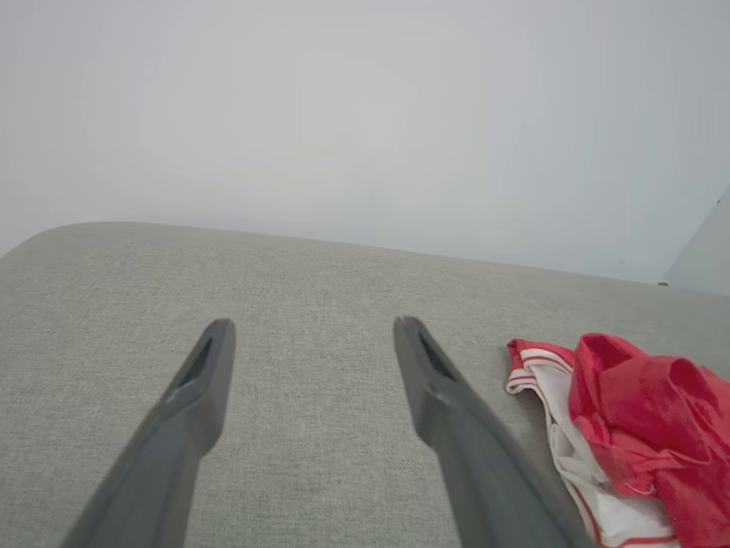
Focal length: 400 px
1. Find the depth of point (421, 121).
59.6 centimeters.
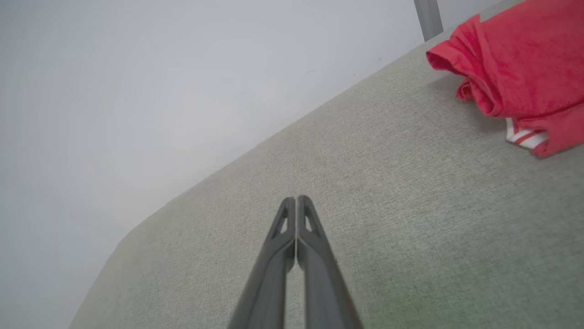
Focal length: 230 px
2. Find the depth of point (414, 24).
51.1 centimeters.
